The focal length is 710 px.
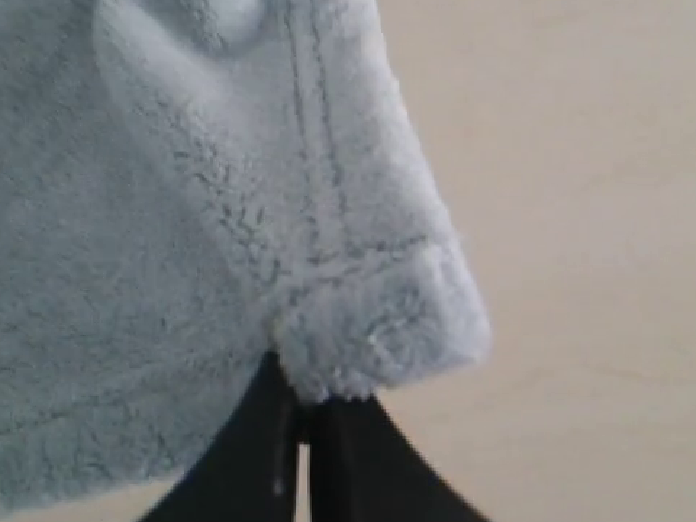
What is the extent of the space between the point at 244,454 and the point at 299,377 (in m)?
0.022

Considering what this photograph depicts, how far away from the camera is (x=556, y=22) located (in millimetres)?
225

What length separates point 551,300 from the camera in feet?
0.776

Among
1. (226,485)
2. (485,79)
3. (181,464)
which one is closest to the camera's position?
(226,485)

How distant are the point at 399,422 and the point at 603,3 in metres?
0.148

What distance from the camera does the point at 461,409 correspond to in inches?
9.34

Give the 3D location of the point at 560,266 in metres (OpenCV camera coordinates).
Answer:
(0.068, 0.001, 0.235)

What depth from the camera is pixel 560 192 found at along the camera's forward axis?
23.2 cm

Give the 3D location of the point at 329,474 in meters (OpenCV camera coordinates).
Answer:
(-0.002, 0.025, 0.086)

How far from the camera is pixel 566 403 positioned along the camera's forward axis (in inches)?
9.51

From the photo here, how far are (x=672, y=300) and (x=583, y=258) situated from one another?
0.033 metres

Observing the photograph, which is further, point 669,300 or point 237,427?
point 669,300

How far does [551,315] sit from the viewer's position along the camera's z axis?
0.778 ft

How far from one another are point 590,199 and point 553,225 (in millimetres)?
15

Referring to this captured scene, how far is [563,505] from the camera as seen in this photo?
0.246 m

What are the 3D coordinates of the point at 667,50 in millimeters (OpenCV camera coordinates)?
(101, -67, 231)

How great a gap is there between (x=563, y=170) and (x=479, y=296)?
0.159ft

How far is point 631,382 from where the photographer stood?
0.799 ft

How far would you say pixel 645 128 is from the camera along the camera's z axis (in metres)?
0.234

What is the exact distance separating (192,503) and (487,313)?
17.2 centimetres

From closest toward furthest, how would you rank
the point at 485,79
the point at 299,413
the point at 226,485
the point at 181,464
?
the point at 226,485, the point at 299,413, the point at 181,464, the point at 485,79

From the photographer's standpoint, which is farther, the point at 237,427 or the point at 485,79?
the point at 485,79
